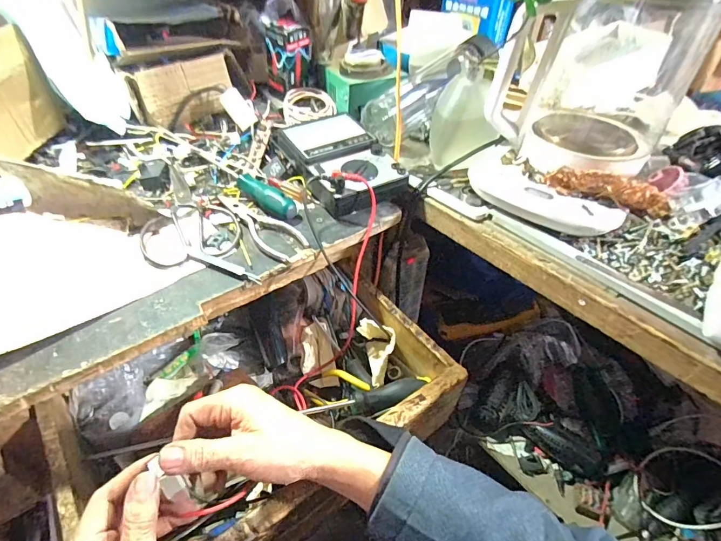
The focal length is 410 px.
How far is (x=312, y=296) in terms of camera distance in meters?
0.58

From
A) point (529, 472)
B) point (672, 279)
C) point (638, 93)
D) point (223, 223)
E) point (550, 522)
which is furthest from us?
point (529, 472)

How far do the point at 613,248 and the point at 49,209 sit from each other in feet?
2.14

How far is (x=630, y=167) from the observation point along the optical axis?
1.684 ft

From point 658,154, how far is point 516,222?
20.7cm

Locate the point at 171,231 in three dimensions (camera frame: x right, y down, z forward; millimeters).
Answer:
(-225, -47, 467)

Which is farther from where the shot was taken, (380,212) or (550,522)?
(380,212)

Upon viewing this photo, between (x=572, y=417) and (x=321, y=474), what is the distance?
0.53 metres

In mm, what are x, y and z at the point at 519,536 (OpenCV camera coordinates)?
(117, 199, 320)

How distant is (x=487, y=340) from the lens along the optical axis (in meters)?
0.76

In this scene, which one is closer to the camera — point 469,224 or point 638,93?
point 469,224

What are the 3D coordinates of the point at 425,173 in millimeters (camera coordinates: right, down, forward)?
(85, -132, 568)

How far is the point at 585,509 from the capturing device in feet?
2.08

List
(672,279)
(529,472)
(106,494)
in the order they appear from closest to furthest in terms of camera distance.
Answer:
(106,494)
(672,279)
(529,472)

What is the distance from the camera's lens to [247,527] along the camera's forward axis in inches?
13.27

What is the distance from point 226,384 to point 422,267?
0.34 meters

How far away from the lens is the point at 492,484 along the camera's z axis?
356 millimetres

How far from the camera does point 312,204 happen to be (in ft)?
1.73

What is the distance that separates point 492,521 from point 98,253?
46.3 cm

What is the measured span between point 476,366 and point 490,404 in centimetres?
7.1

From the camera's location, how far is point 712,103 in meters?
1.60

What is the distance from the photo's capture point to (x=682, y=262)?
426 millimetres

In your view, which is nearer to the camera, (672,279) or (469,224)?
(672,279)
